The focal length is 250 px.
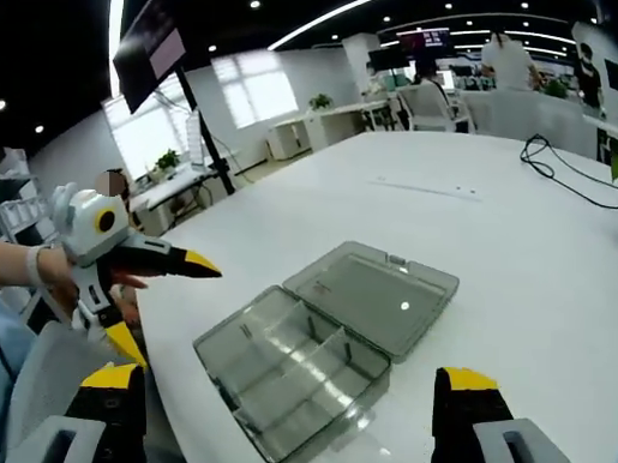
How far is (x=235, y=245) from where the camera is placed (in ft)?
1.641

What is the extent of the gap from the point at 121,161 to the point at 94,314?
16.066ft

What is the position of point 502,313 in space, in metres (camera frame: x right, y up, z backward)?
(0.203, -0.078, -0.197)

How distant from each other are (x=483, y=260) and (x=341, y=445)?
0.268 metres

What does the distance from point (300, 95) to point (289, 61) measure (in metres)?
0.888

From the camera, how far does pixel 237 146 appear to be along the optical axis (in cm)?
470.5

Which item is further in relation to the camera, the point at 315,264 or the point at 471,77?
the point at 471,77

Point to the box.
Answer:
[307, 346]

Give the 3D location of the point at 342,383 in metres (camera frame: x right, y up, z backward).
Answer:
(0.032, -0.133, -0.194)

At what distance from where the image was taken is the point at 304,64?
16.350 feet

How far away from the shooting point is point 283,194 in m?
0.691

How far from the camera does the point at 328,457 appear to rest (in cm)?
13.6

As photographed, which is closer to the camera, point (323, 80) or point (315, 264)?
point (315, 264)

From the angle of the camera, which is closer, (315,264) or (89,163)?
(315,264)

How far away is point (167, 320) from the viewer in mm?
339

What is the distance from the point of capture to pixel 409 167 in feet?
2.045

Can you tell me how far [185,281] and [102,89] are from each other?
5172 millimetres

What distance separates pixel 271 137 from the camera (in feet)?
15.516
